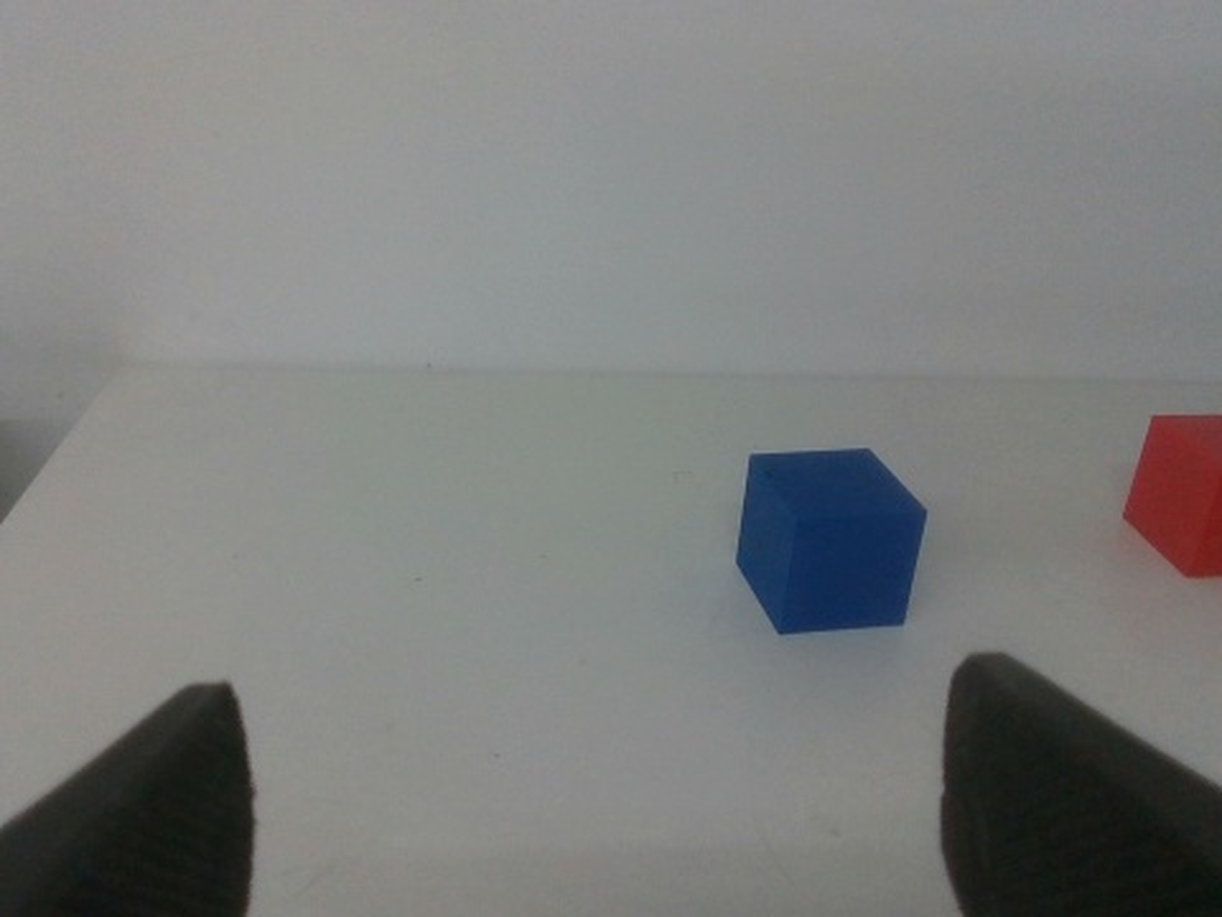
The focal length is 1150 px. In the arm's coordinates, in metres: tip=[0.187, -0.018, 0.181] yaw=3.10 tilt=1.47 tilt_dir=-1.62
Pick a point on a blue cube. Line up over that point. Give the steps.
Blue cube: pixel (831, 538)
Where the gripper would land: below the image
Gap right in the image ~ 0.100 m
Gap up in the image ~ 0.271 m
Image right, in the arm's axes = (cos(yaw), sin(yaw)) = (cos(3.10), sin(3.10)) = (-0.999, 0.042)
Image up, in the arm's axes = (-sin(yaw), cos(yaw)) = (-0.042, -0.999)
Move = gap right * image right + gap up * image up = 0.100 * (-0.999, 0.042) + 0.271 * (-0.042, -0.999) = (-0.111, -0.267) m
Goal = tip + move = (0.187, -0.018) + (-0.111, -0.267) = (0.076, -0.285) m
Distance to move = sqrt((-0.111)**2 + (-0.267)**2) = 0.289 m
Lined up already (within 0.02 m)? 0.289 >= 0.02, so no
